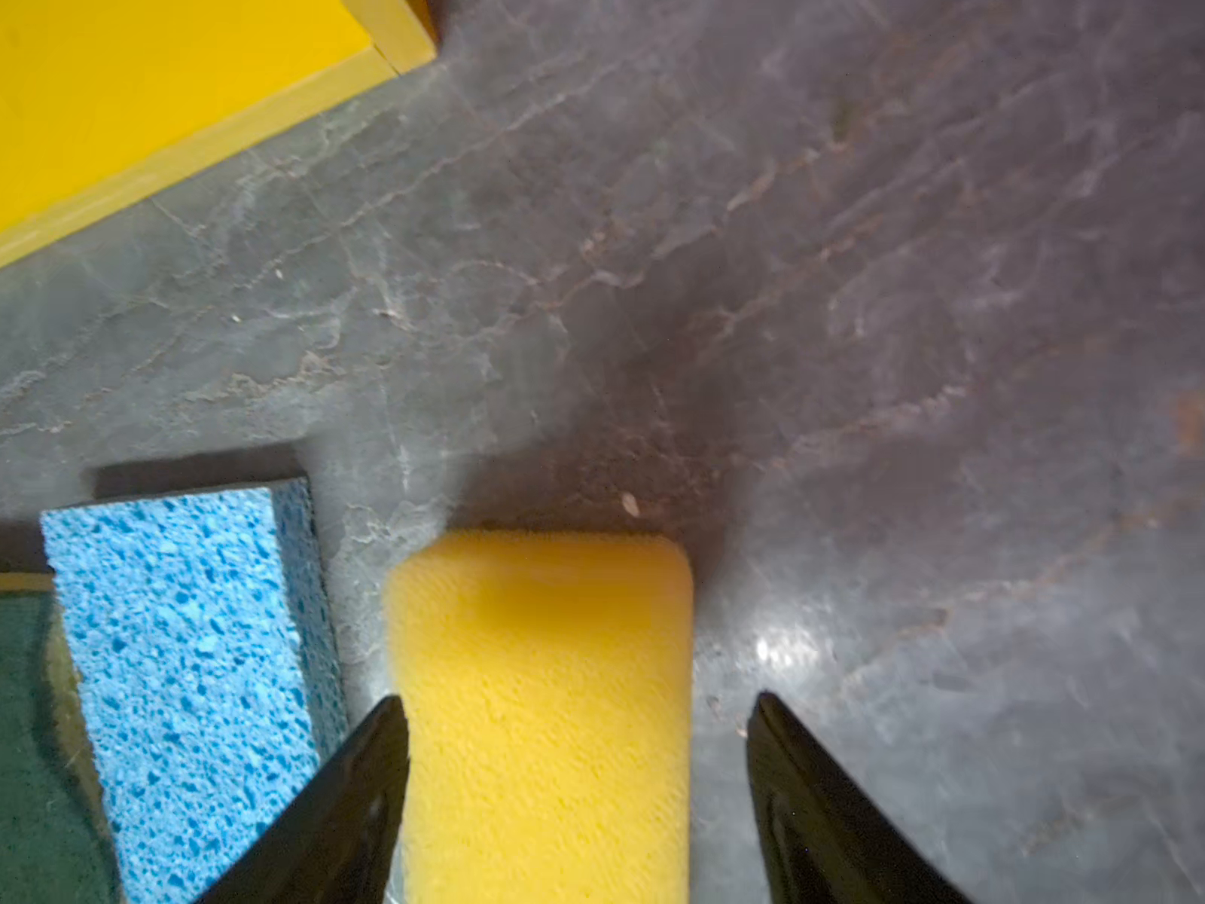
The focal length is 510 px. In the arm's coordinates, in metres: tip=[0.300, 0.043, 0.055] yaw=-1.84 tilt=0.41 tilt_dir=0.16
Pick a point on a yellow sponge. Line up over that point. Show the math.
Yellow sponge: at (541, 632)
Going straight down, the gripper lands at: (569, 708)
Gap right in the image: about -0.006 m
Gap up in the image: about 0.014 m
Image right, in the arm's axes = (cos(yaw), sin(yaw)) = (cos(-1.84), sin(-1.84)) = (-0.266, -0.964)
Image up, in the arm's axes = (-sin(yaw), cos(yaw)) = (0.964, -0.266)
Move = gap right * image right + gap up * image up = -0.006 * (-0.266, -0.964) + 0.014 * (0.964, -0.266) = (0.015, 0.002) m
Goal = tip + move = (0.300, 0.043) + (0.015, 0.002) = (0.315, 0.045) m
Distance to move = sqrt(0.015^2 + 0.002^2) = 0.015 m
Already lined up (within 0.02 m)? 0.015 < 0.02, so yes
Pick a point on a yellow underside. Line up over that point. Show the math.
Yellow underside: at (33, 111)
Going straight down, the gripper lands at: (569, 708)
Gap right in the image: about -0.147 m
Gap up in the image: about 0.127 m
Image right, in the arm's axes = (cos(yaw), sin(yaw)) = (cos(-1.84), sin(-1.84)) = (-0.266, -0.964)
Image up, in the arm's axes = (-sin(yaw), cos(yaw)) = (0.964, -0.266)
Move = gap right * image right + gap up * image up = -0.147 * (-0.266, -0.964) + 0.127 * (0.964, -0.266) = (0.162, 0.108) m
Goal = tip + move = (0.300, 0.043) + (0.162, 0.108) = (0.462, 0.151) m
Distance to move = sqrt(0.162^2 + 0.108^2) = 0.195 m
Already lined up (within 0.02 m)? 0.195 >= 0.02, so no
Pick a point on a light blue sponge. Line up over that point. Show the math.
Light blue sponge: at (189, 578)
Going straight down, the gripper lands at: (569, 708)
Gap right in the image: about -0.110 m
Gap up in the image: about 0.010 m
Image right, in the arm's axes = (cos(yaw), sin(yaw)) = (cos(-1.84), sin(-1.84)) = (-0.266, -0.964)
Image up, in the arm's axes = (-sin(yaw), cos(yaw)) = (0.964, -0.266)
Move = gap right * image right + gap up * image up = -0.110 * (-0.266, -0.964) + 0.010 * (0.964, -0.266) = (0.039, 0.103) m
Goal = tip + move = (0.300, 0.043) + (0.039, 0.103) = (0.339, 0.146) m
Distance to move = sqrt(0.039^2 + 0.103^2) = 0.110 m
Already lined up (within 0.02 m)? 0.110 >= 0.02, so no
